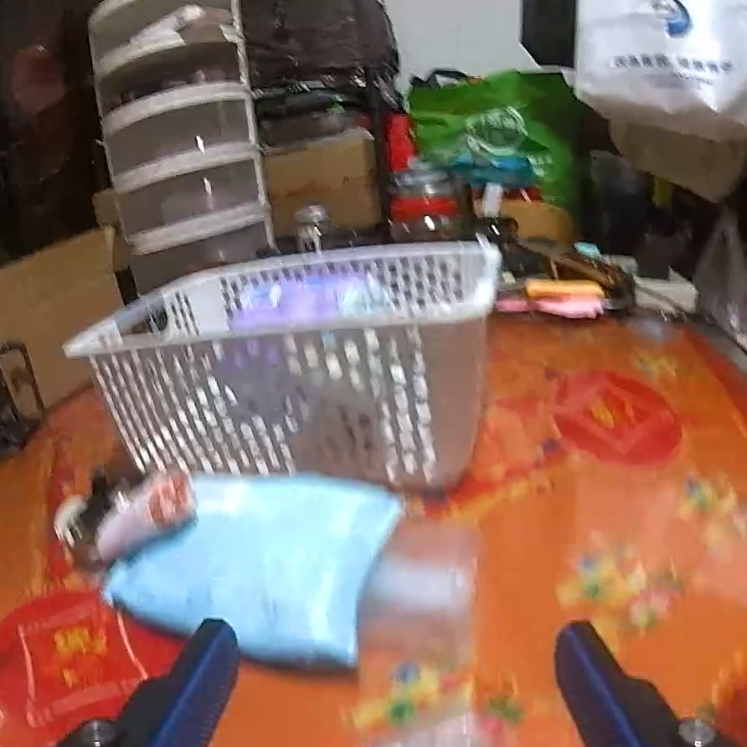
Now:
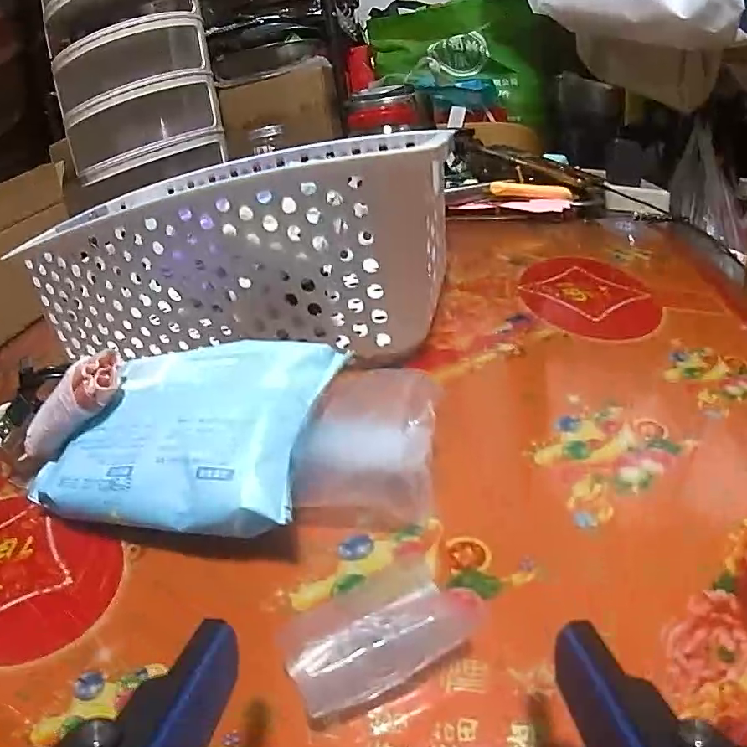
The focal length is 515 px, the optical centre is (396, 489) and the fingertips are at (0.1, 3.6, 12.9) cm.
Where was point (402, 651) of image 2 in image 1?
out of view
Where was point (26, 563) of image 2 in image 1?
[101, 657]
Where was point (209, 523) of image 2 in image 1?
[284, 655]
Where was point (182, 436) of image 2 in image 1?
[258, 572]
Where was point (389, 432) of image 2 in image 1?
[439, 581]
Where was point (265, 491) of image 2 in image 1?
[335, 633]
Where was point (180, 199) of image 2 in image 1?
[249, 334]
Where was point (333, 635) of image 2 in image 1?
out of view
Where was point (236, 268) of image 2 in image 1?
[299, 400]
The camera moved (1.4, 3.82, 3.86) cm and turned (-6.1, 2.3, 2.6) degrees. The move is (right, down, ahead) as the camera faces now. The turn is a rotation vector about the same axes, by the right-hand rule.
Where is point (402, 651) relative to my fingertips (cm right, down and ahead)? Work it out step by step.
Match in image 1: out of view, so can't triangulate
Depth: about 14.9 cm
Right of the camera = (x - centre x) * depth / focal length = (402 - 396) * 14.9 / 515 = 0.2 cm
Down from the camera = (y - centre y) * depth / focal length = (651 - 489) * 14.9 / 515 = 4.7 cm
Offset = (right, down, depth) - fingertips = (0.2, 4.7, 14.9) - (0.1, 3.6, 12.9) = (0.1, 1.1, 2.0) cm
Between the fingers? no
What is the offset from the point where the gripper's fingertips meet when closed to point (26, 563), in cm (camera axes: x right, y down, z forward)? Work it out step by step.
Match in image 1: (101, 657)
Lens distortion: too large to triangulate
Depth: about 20.9 cm
Right of the camera: about -18.7 cm
Down from the camera: about 3.7 cm
Offset = (right, down, depth) - fingertips = (-18.7, 3.7, 20.9) - (0.1, 3.6, 12.9) = (-18.8, 0.1, 8.0) cm
Between the fingers? no
